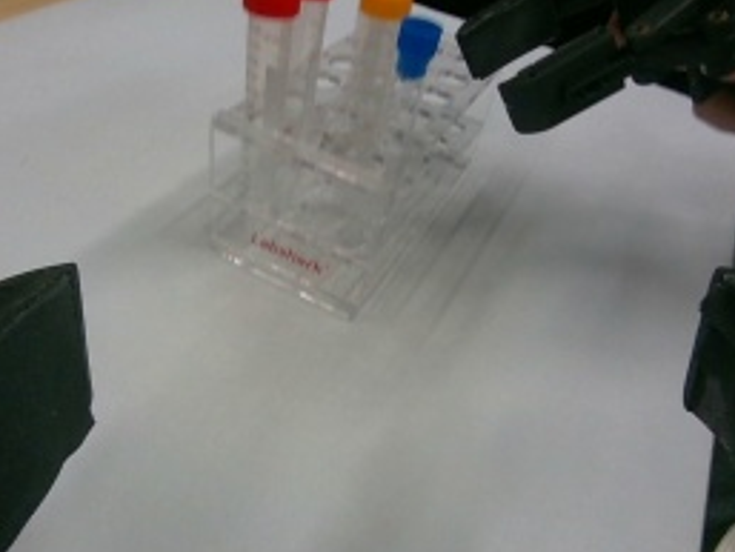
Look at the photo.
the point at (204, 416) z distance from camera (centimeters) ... 23.1
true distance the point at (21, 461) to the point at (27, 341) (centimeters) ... 1.4
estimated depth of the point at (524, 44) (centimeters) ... 25.8
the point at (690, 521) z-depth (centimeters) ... 23.3
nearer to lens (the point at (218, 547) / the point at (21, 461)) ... point at (21, 461)
